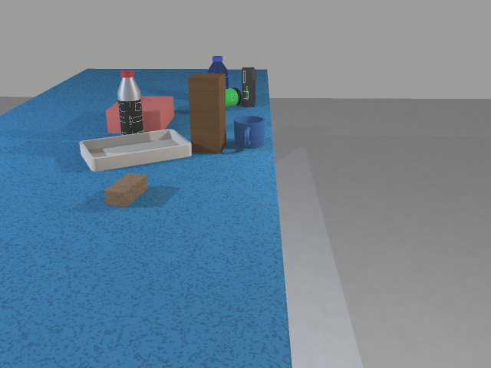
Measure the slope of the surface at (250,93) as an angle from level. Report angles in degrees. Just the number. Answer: 90
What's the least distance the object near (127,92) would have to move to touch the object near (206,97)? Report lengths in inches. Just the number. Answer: 5.6
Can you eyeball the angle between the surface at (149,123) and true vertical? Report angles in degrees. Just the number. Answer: 0
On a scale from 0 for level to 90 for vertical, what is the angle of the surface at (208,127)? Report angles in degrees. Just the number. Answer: 90
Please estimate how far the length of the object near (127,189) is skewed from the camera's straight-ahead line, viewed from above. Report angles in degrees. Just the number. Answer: 16
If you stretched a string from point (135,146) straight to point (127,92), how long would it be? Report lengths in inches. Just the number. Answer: 5.0
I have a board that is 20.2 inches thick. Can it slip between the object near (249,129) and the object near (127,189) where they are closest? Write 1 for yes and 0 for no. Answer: 0
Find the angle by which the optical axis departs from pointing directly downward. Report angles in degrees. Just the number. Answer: 68
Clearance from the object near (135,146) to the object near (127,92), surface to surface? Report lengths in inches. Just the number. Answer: 1.1
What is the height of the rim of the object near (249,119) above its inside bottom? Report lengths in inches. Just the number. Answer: 2.1
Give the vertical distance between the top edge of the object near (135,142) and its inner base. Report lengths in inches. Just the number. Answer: 0.8
